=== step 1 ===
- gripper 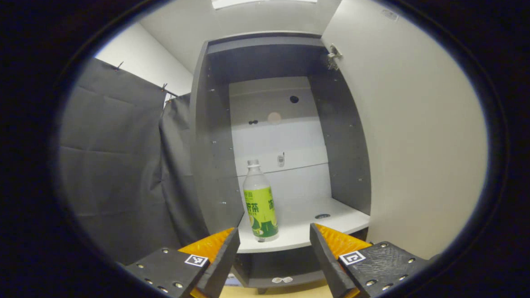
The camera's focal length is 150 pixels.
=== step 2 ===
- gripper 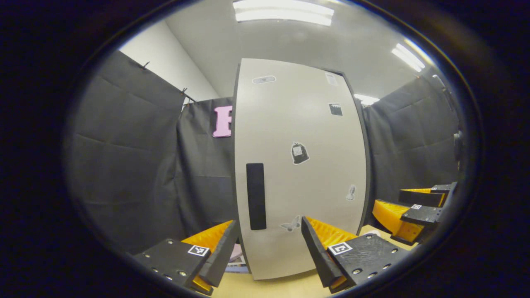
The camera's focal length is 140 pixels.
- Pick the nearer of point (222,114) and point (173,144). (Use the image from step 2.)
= point (173,144)
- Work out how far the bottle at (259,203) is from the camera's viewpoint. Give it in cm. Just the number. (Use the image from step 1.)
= 28.5
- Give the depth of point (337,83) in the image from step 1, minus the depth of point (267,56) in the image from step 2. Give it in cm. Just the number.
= -128.9
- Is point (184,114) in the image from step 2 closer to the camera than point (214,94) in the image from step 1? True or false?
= False
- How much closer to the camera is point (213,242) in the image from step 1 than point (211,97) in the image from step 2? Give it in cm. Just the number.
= 224.9
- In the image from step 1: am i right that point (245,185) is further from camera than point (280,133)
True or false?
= False
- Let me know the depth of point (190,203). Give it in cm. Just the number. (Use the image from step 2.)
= 82.1
